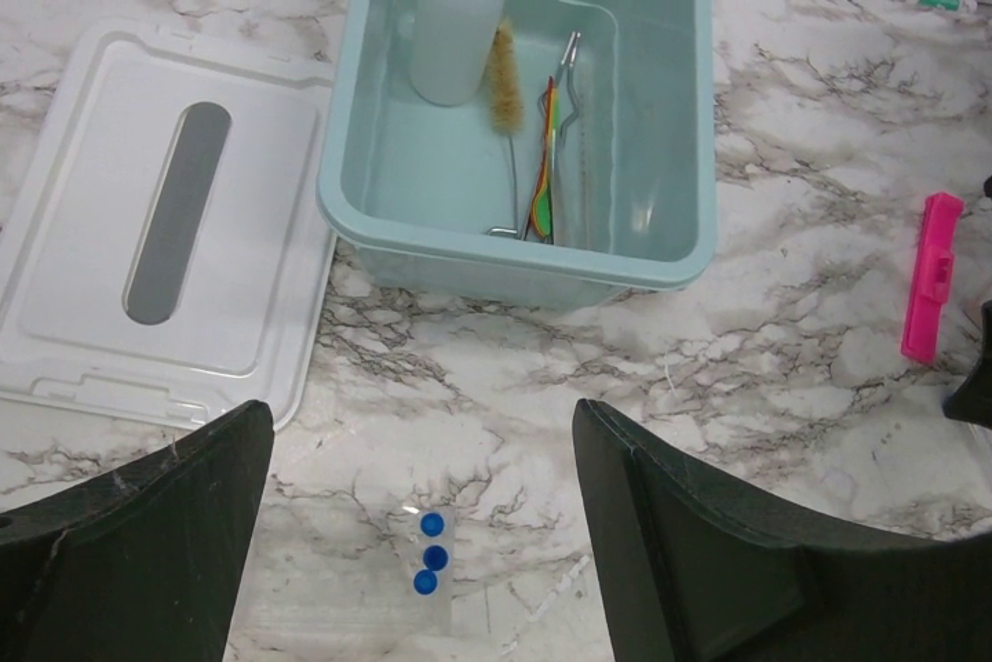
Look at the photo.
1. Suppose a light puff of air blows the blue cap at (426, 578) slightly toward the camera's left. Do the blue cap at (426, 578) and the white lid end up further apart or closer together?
closer together
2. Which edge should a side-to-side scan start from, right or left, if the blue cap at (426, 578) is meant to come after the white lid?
left
